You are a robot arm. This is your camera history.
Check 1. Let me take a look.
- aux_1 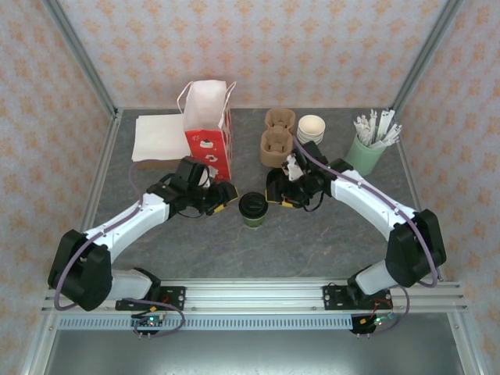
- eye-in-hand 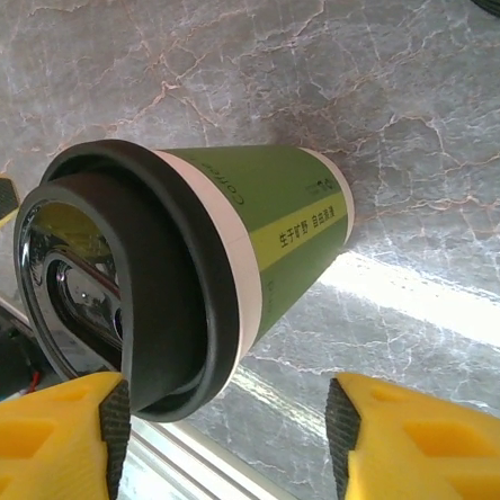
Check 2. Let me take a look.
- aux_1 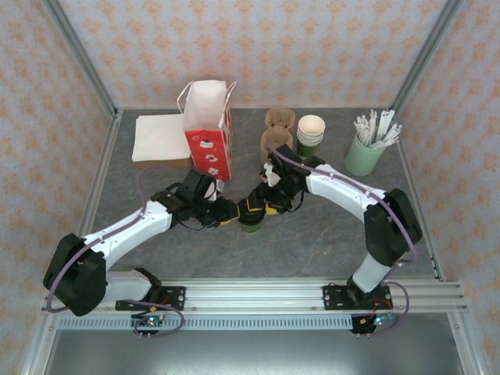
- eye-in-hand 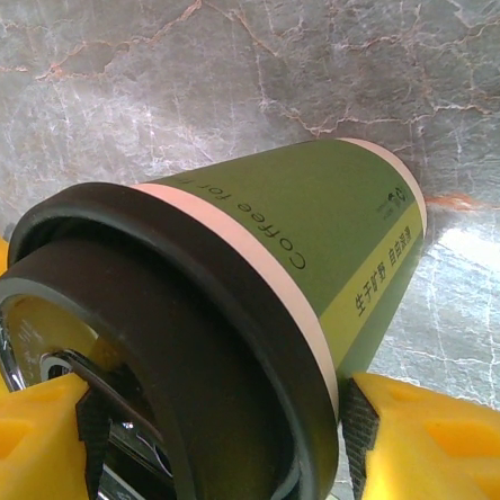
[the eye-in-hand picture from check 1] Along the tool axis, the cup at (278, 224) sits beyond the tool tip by 2.2 inches.
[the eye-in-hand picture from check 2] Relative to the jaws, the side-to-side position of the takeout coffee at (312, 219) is 0.7 inches right.
